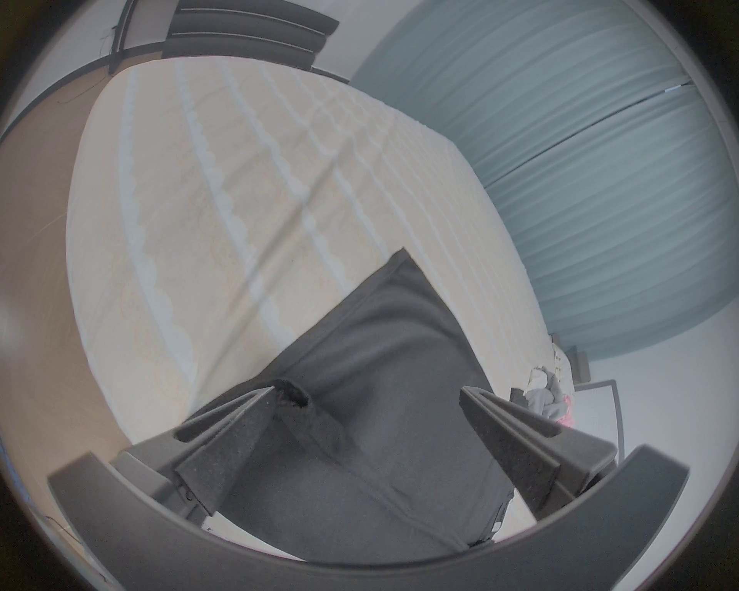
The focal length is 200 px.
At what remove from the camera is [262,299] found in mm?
142

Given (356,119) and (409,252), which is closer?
(409,252)

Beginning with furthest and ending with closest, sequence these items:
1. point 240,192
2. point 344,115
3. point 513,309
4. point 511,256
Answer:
point 511,256 > point 513,309 > point 344,115 > point 240,192

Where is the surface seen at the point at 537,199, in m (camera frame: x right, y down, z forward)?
(1.152, -0.658, 1.020)

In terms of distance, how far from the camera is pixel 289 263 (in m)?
0.165

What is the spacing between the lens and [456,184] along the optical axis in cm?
59.0

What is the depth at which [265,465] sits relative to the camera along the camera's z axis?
0.332 ft

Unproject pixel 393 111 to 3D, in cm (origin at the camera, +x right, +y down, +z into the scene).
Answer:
(8.7, -63.4, 53.3)

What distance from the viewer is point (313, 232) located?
0.190 metres

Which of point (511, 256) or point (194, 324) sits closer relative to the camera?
point (194, 324)

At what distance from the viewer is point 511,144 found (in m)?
0.972

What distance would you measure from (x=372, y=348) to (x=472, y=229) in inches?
19.32

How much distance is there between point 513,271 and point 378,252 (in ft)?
2.502

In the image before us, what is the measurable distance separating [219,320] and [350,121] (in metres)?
0.415

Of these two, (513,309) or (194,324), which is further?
(513,309)

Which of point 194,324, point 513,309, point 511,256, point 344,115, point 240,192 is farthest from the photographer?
point 511,256

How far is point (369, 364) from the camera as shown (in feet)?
0.582

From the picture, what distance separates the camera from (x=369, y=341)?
0.185 m

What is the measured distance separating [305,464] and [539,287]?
1.776 m

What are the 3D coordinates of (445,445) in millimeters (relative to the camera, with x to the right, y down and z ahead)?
(97, 191, 208)

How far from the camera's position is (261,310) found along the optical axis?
0.140 meters

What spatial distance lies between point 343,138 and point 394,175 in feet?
0.368

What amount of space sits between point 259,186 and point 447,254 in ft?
1.041
